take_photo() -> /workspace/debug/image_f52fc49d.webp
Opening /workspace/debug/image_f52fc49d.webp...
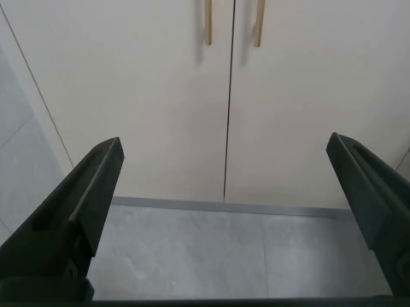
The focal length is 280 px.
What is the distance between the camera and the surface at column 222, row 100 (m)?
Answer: 0.558 metres
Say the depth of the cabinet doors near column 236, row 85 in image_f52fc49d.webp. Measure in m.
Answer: 0.534 metres
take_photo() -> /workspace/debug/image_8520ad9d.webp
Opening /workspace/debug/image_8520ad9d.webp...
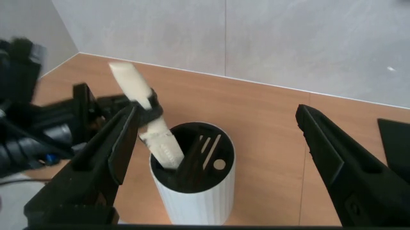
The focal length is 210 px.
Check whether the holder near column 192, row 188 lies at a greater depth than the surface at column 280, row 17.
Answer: no
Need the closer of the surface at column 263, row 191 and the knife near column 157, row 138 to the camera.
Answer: the knife near column 157, row 138
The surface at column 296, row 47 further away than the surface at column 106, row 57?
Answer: no
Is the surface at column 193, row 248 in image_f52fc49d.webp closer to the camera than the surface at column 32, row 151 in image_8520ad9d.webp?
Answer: no
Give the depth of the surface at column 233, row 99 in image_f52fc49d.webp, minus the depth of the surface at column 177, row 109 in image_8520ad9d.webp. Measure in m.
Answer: -0.191 metres
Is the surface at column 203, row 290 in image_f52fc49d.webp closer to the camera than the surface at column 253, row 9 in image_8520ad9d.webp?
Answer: no
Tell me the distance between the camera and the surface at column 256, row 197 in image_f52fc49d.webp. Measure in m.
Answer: 0.764 metres
